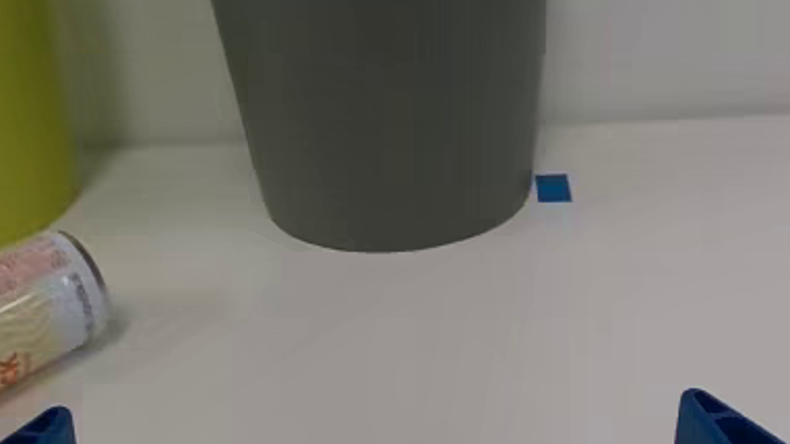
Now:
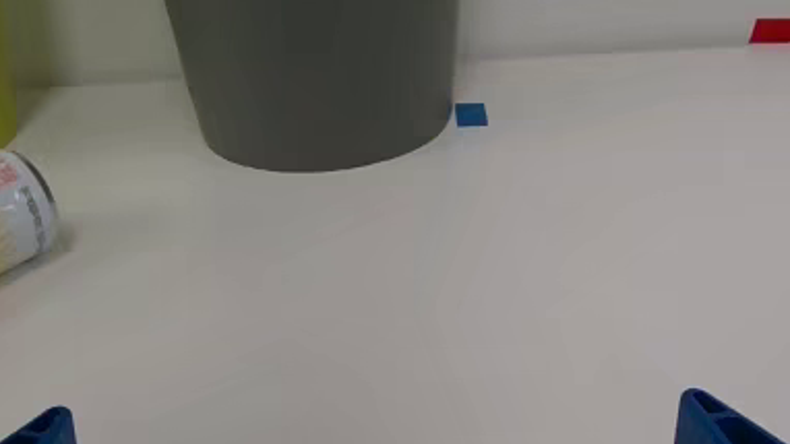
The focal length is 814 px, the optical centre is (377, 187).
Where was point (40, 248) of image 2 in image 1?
[89, 337]
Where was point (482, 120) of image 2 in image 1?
[565, 194]
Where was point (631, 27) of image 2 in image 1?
[727, 89]
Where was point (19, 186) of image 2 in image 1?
[68, 272]
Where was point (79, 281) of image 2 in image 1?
[128, 375]
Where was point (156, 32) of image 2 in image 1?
[221, 93]
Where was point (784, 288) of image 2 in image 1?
out of view
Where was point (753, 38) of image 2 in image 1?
out of view
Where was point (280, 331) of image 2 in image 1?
out of view
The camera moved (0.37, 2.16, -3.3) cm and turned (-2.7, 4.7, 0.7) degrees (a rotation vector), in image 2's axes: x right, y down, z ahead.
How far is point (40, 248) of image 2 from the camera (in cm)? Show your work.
Same point in image 1: (89, 337)
Lens distortion: small
Without the rotation = (89, 337) rotated by (2.7, -4.7, -0.7) degrees = (16, 306)
Shift in y = 306 - 248 = 58 px
Pixels from centre = 306 - 187 = 119 px
Depth = (focal length * move down - pixels from centre * move ahead) / shift = (814 * 2.16 - 119 * (-3.3)) / 58 = (1758.24 - (-392.7)) / 58 = 2150.94 / 58 = 37.1 cm
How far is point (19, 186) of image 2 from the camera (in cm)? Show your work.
Same point in image 1: (68, 272)
Lens distortion: small
Without the rotation = (68, 272) rotated by (2.7, -4.7, -0.7) degrees = (-9, 240)
Shift in y = 240 - 186 = 54 px
Pixels from centre = 240 - 187 = 53 px
Depth = (focal length * move down - pixels from centre * move ahead) / shift = (814 * 2.16 - 53 * (-3.3)) / 54 = (1758.24 - (-174.9)) / 54 = 1933.14 / 54 = 35.8 cm
